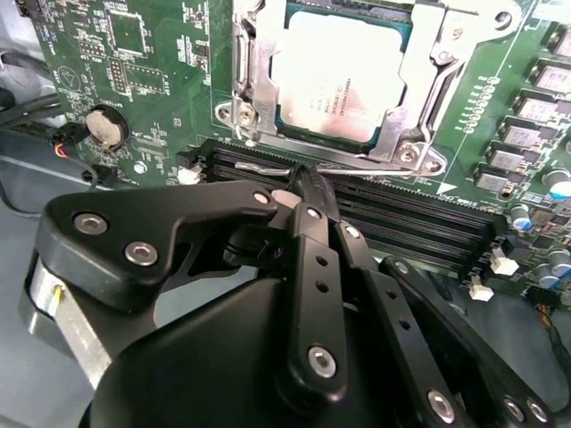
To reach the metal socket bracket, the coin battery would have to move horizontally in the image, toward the right.
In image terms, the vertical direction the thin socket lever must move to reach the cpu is up.
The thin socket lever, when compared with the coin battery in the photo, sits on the right.
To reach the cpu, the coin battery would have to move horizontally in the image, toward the right.
